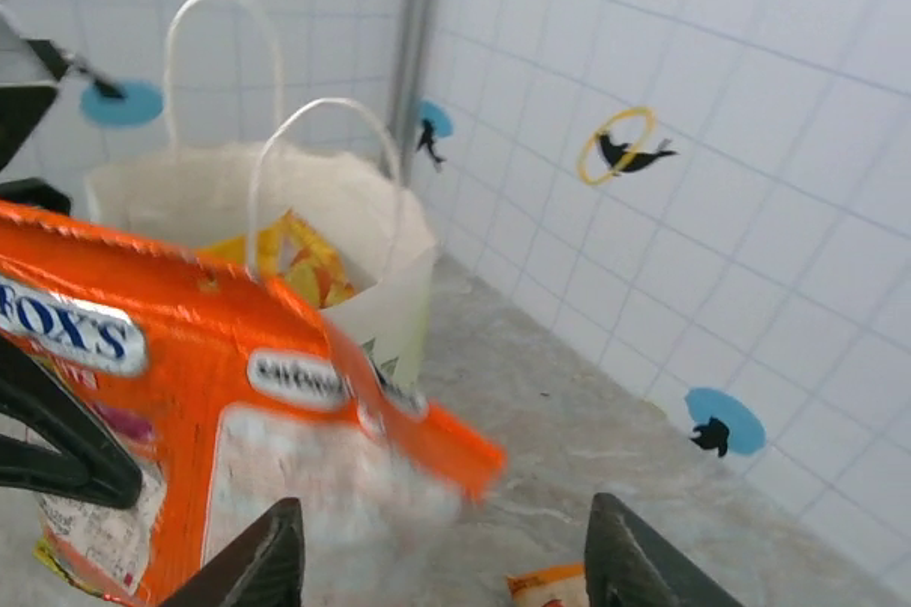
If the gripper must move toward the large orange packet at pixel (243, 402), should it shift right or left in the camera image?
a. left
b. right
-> a
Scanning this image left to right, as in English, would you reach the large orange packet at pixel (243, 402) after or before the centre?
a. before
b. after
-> a
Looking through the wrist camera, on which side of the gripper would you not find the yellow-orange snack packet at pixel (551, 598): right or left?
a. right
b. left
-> b
